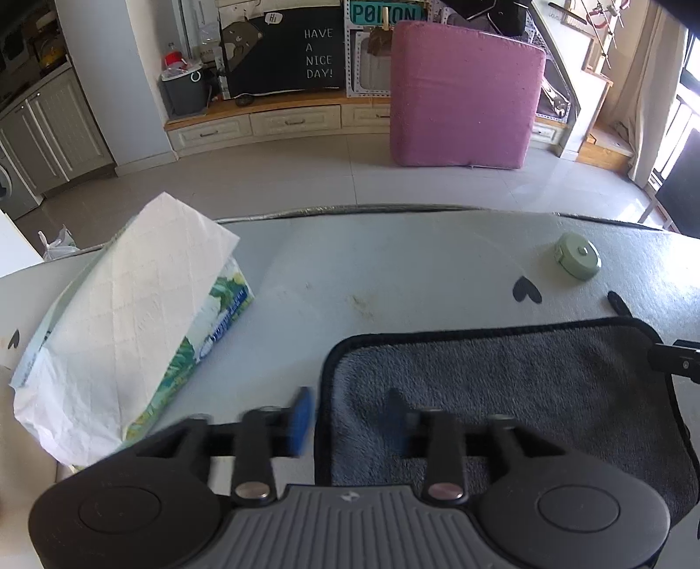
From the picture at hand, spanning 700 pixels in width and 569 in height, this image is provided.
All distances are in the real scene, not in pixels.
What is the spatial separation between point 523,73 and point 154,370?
1.726 m

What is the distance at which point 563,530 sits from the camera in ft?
0.142

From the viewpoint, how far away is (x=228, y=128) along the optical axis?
4.799 feet

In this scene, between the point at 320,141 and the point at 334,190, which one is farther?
the point at 320,141

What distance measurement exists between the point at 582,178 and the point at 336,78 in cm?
161.2

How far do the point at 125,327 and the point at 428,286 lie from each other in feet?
0.668

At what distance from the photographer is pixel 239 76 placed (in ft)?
4.199

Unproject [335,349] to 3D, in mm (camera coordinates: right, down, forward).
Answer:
(-8, 19, 195)

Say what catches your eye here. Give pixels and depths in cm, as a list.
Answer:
- grey towel [503, 385]: 18.9 cm
- pale table [394, 272]: 24.2 cm
- tissue pack [127, 337]: 14.8 cm

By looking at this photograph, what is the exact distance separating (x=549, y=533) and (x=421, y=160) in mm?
1649

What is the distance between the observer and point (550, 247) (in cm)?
25.8

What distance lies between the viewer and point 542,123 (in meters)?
1.476

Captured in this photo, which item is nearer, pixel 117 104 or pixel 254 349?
pixel 254 349

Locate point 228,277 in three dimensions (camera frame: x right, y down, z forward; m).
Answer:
(-0.072, -0.025, 0.187)

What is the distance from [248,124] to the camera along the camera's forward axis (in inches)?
57.60

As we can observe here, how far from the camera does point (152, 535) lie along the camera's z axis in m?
0.044

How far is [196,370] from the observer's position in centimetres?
20.3

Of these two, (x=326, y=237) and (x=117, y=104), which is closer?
(x=326, y=237)
